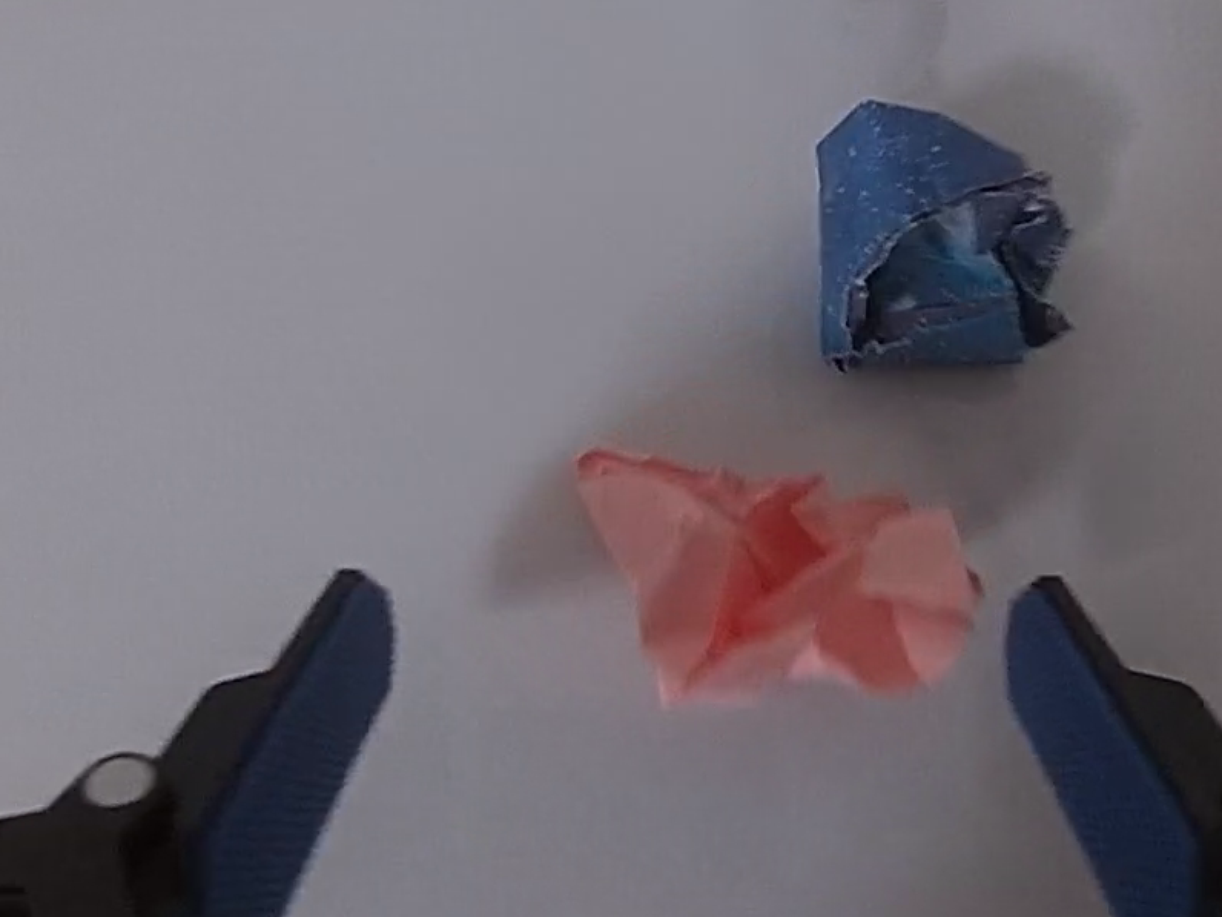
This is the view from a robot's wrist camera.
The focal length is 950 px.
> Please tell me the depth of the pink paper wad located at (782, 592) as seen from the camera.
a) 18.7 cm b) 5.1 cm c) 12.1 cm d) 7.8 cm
c)
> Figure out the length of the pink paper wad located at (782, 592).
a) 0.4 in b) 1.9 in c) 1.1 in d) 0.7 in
b)
